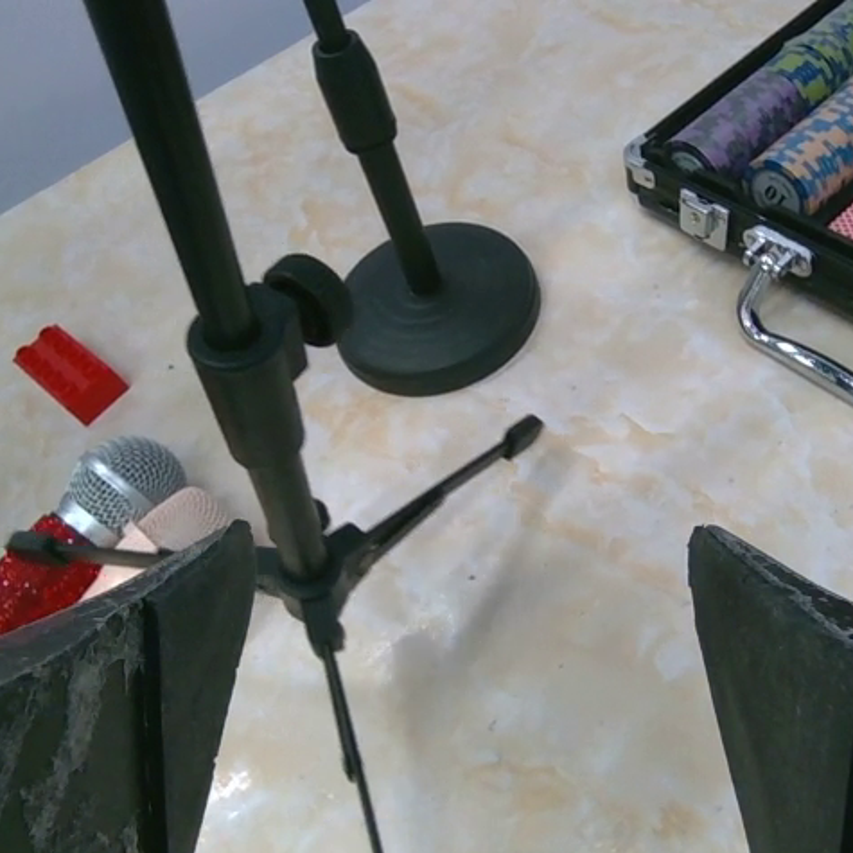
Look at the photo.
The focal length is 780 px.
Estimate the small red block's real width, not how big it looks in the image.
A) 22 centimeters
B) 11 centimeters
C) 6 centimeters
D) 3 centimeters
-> D
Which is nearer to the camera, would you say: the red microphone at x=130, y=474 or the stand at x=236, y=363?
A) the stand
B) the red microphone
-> A
